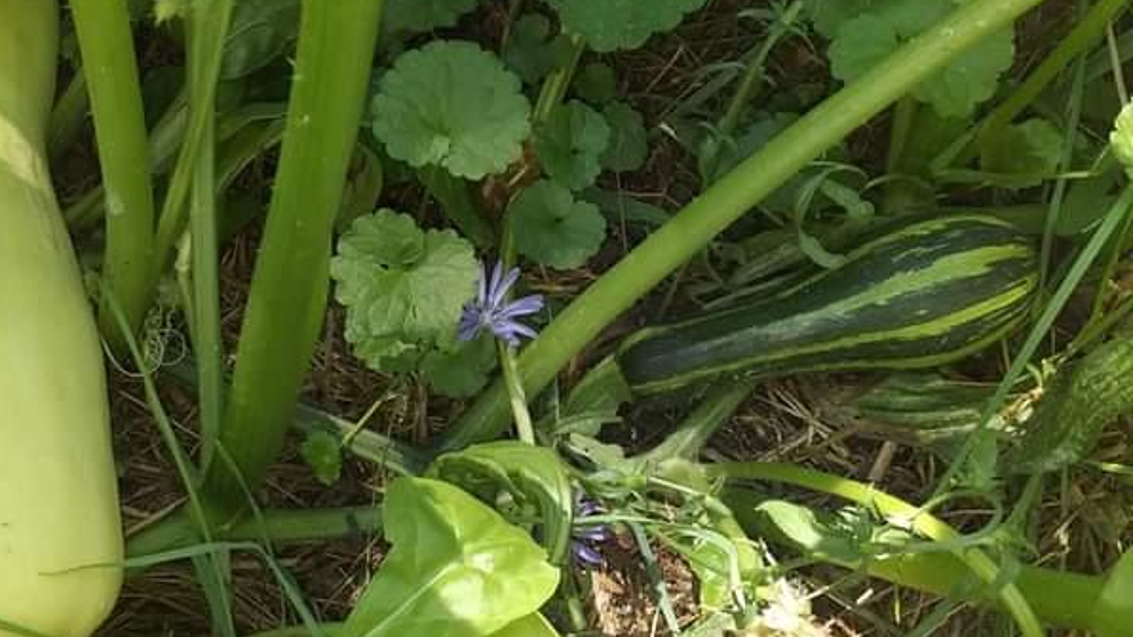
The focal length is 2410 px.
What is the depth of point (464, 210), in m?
0.894
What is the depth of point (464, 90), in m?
0.826
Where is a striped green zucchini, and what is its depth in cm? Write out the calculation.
Position in the image: (856, 312)
Edges: (624, 373), (1035, 263)
Apparent size = sqrt((1035 - 624)^2 + (373 - 263)^2) = 425 px
Real size: about 15.5 cm
Distance = focal length * real size / apparent size = 2410 * 15.5 / 425 = 87.9 cm
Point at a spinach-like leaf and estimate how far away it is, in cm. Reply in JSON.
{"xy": [424, 592], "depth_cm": 75.8}
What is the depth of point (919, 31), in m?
0.829
